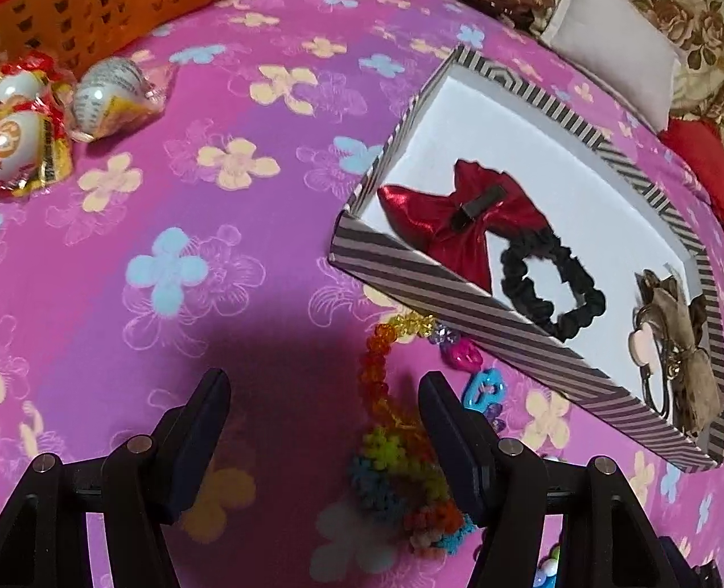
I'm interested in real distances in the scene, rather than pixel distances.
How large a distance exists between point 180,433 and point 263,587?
78 mm

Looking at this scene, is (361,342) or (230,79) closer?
(361,342)

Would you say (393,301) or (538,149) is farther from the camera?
(538,149)

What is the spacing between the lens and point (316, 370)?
135 millimetres

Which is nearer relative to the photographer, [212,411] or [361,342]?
[212,411]

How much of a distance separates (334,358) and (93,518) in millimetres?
122

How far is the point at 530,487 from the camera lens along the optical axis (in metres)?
0.063

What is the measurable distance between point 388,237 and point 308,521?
108mm

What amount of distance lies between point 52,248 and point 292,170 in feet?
0.440

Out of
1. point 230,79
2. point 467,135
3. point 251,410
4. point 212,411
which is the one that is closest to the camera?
point 212,411

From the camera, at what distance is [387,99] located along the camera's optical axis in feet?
0.723

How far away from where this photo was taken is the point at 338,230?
13.0cm

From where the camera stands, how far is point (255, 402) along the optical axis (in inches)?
4.86

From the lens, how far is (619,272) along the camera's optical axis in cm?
21.2

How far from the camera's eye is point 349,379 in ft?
0.448

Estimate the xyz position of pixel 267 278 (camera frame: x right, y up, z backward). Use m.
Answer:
(-0.040, 0.006, -0.145)

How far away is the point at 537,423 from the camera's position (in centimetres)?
14.8

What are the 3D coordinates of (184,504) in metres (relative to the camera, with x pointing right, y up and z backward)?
(-0.040, -0.049, -0.063)

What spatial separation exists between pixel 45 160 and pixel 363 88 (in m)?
0.213

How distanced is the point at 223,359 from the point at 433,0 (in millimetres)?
592

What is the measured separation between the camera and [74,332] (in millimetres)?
112

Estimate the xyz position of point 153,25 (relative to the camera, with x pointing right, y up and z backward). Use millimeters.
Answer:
(-189, 260, -216)

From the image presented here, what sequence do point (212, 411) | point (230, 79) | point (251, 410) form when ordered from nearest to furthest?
point (212, 411), point (251, 410), point (230, 79)
